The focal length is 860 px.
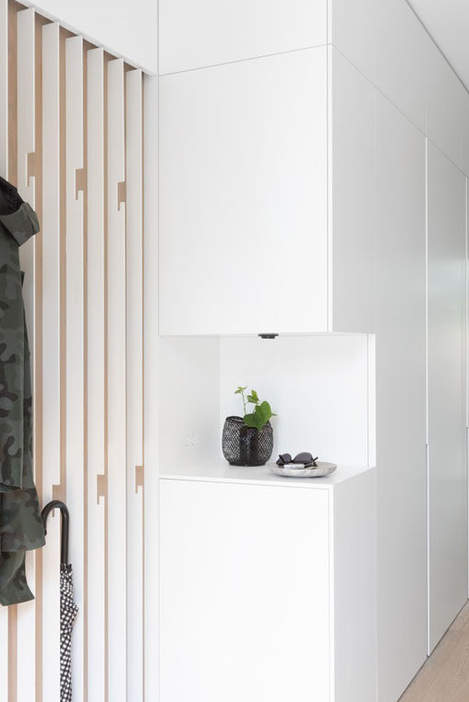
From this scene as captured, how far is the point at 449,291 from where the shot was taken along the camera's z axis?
163 inches

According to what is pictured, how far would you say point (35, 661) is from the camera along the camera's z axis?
7.59 feet

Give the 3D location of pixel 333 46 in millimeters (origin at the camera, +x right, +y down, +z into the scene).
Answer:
(297, -916, 2598)

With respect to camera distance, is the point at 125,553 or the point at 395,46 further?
the point at 395,46

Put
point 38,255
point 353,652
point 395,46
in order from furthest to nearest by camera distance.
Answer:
point 395,46 > point 353,652 > point 38,255

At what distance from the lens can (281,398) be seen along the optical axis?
314 cm

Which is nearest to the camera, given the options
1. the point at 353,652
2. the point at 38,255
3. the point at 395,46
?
the point at 38,255

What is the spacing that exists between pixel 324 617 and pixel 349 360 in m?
0.89

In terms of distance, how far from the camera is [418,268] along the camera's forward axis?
3589 mm

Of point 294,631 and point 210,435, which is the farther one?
point 210,435

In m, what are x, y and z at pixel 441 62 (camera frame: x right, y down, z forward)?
(0.95, -1.33, 4.01)

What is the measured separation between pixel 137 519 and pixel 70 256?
91cm

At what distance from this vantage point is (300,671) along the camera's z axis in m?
2.63

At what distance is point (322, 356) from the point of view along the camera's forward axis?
3.07 meters

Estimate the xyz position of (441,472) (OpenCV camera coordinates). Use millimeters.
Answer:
(941, 554, 3989)

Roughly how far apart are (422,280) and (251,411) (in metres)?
1.00

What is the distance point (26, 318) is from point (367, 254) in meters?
1.22

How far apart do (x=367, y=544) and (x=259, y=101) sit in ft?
4.87

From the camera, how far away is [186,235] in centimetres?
283

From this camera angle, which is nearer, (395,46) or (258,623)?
(258,623)

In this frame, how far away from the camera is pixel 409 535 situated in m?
3.45

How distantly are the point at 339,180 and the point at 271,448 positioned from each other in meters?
1.00

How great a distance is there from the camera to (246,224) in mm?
2722
